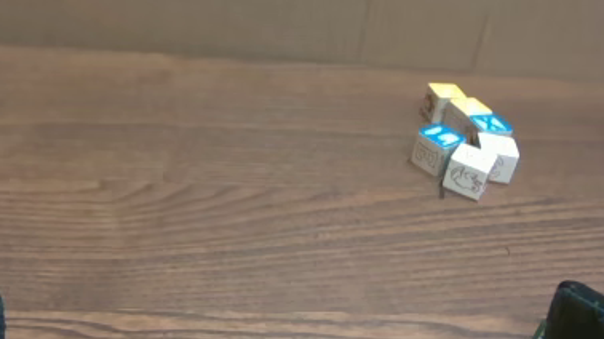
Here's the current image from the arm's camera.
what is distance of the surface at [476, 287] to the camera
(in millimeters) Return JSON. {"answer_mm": 345}
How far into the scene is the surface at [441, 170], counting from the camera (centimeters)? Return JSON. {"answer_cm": 43.7}
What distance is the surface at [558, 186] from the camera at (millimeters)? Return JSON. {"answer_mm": 455}
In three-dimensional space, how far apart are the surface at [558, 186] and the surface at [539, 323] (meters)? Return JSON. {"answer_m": 0.400}
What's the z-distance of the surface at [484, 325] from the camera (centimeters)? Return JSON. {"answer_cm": 32.1}
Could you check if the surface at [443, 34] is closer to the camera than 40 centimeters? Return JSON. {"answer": false}
